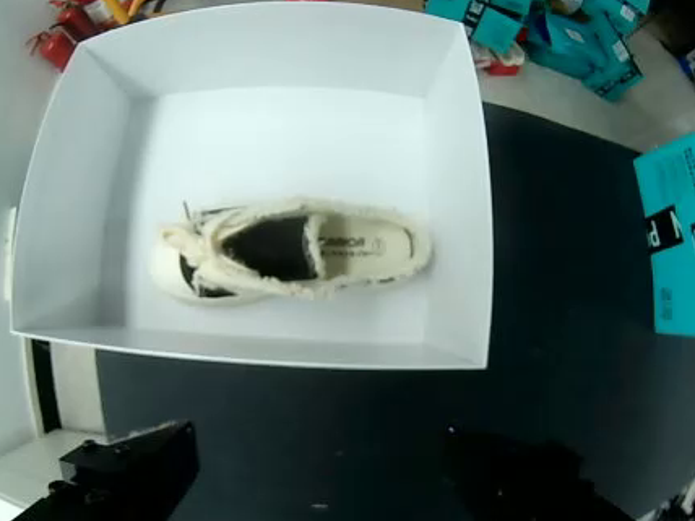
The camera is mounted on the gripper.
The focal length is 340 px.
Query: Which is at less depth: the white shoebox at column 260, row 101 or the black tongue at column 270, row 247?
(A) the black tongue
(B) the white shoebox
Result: (A) the black tongue
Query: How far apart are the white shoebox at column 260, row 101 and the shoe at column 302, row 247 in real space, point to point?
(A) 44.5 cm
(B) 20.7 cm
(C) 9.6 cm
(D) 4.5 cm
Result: (B) 20.7 cm
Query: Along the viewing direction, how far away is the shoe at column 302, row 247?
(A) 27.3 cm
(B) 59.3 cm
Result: (A) 27.3 cm
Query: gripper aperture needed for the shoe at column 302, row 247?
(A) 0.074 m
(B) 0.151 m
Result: (A) 0.074 m
